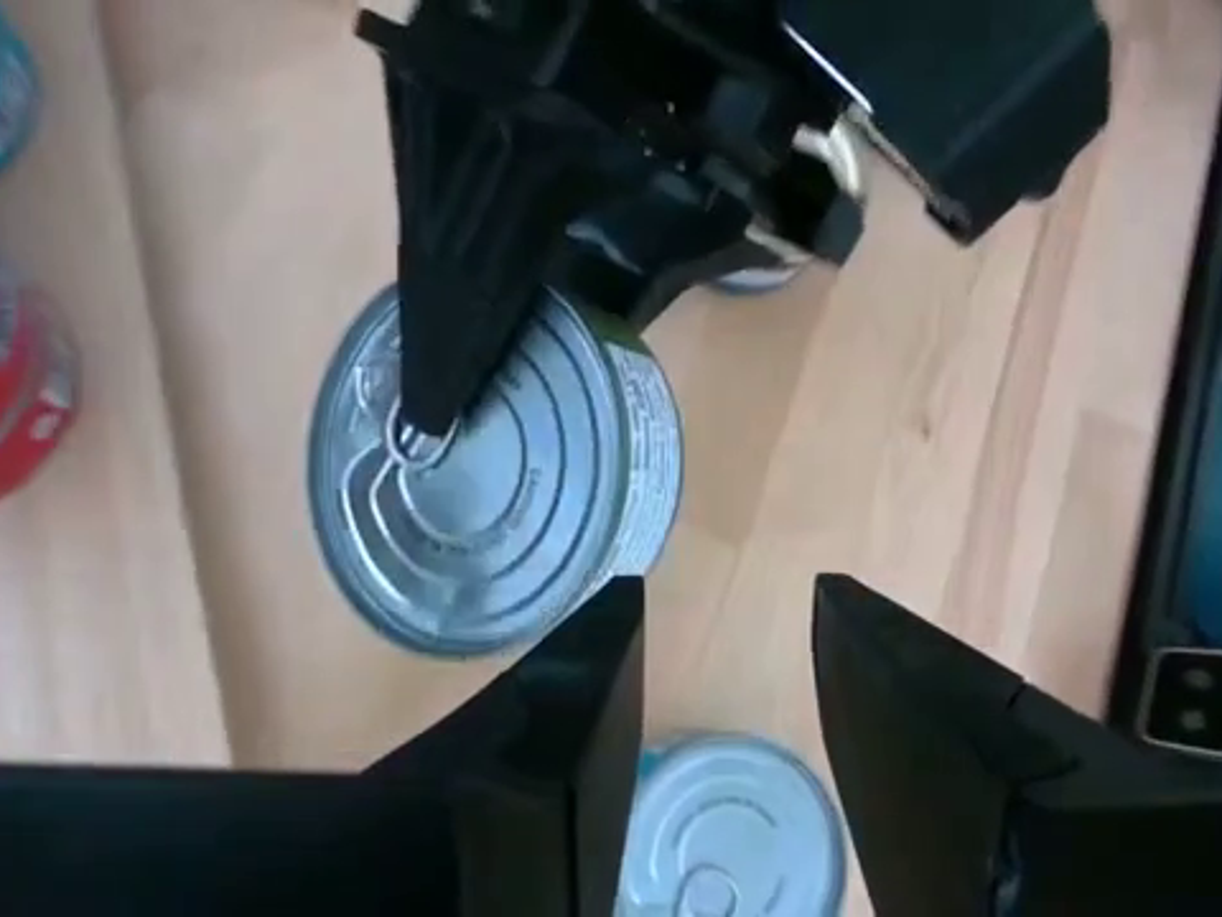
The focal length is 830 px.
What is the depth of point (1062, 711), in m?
0.068
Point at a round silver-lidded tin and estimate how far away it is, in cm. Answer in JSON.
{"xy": [479, 523], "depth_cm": 17.4}
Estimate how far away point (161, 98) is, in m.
0.308
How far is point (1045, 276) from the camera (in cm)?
40.6
